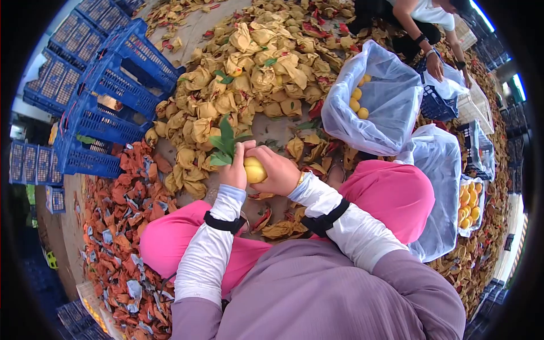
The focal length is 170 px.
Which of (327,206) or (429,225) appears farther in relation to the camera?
(429,225)

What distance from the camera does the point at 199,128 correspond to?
0.612 m

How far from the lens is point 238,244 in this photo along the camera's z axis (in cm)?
46.0

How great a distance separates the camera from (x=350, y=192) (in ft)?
1.637

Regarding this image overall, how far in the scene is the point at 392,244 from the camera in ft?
0.786

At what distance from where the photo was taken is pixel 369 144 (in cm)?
51.1

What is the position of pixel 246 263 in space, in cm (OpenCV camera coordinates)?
(-5.9, 22.5, 39.7)

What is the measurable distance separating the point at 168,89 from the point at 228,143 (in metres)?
0.790

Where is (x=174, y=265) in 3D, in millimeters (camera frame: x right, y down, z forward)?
(-221, 214, 323)

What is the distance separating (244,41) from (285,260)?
694 millimetres

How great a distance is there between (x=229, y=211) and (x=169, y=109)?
0.733 meters

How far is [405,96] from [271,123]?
0.638m

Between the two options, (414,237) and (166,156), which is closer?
(414,237)

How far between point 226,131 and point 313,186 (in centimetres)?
20.5

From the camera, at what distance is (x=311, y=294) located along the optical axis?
0.195m

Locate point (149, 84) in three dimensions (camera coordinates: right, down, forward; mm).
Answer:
(-799, -596, 834)

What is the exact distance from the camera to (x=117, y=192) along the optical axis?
2.178 feet

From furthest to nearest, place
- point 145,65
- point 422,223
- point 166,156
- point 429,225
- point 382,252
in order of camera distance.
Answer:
point 166,156 → point 145,65 → point 429,225 → point 422,223 → point 382,252

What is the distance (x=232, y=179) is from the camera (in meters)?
0.337

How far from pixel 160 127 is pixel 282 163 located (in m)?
0.723

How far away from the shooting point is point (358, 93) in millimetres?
671

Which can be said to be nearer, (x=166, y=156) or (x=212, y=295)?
(x=212, y=295)

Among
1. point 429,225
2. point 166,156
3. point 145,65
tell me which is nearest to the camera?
point 429,225
